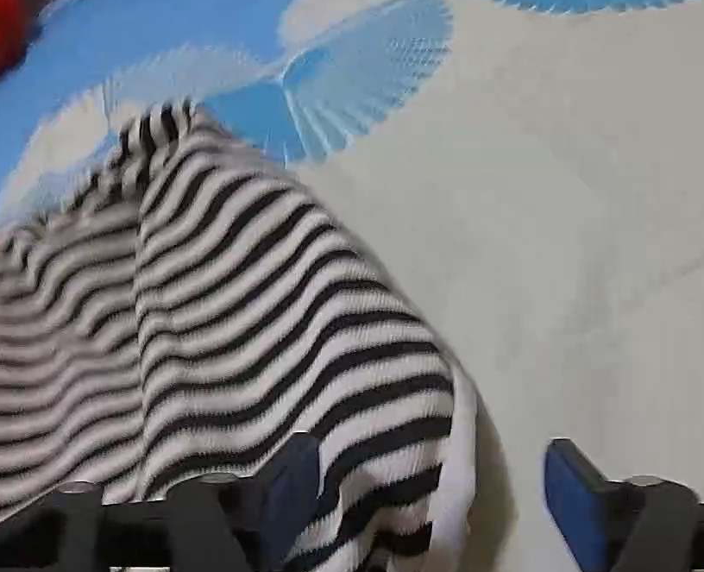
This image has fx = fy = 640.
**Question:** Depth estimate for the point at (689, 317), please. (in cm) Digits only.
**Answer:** 23.9

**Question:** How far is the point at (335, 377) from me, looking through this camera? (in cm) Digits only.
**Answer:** 21.0

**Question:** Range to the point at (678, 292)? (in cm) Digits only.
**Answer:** 24.8

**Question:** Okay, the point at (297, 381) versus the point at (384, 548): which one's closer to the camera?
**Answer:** point at (384, 548)

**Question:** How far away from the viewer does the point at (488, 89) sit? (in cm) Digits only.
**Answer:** 38.9

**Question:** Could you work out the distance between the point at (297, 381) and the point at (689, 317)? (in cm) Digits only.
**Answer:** 15.7

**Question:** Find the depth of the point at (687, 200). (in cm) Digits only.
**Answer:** 27.7

